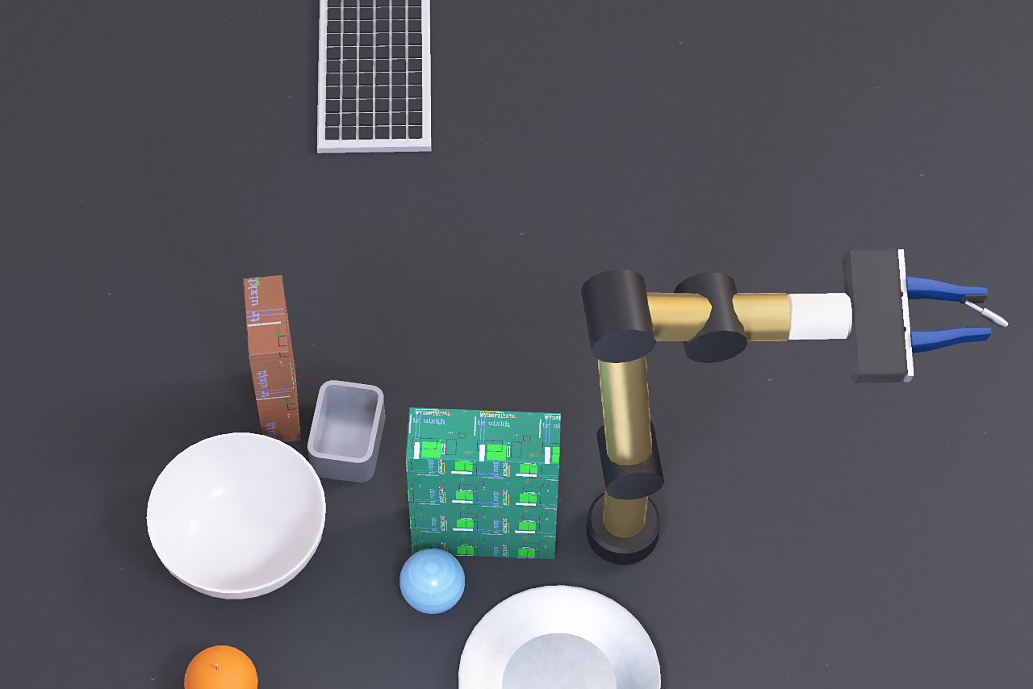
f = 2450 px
The camera depth at the tray seen at [346, 431] is 2.6 m.
Between the tray seen at [346, 431] and the box seen at [272, 357], the distance is 0.2 m.
The box seen at [272, 357] lies at roughly 2.5 m from the camera.
